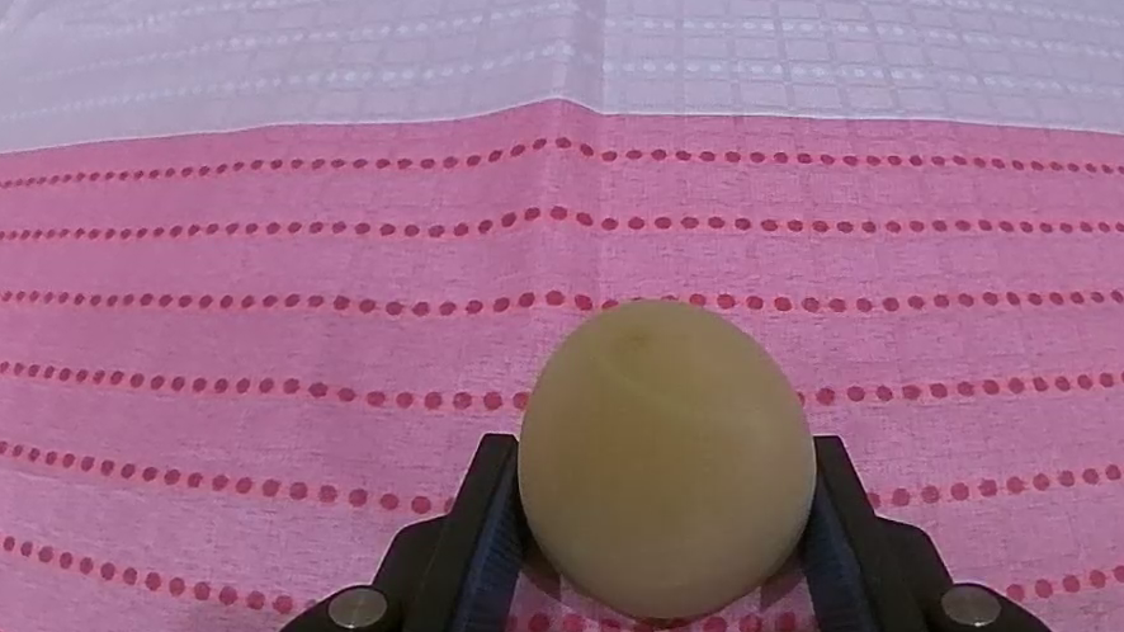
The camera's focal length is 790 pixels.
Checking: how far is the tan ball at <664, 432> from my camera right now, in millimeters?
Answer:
95 mm
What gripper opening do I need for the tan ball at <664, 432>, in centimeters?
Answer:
3.9 cm
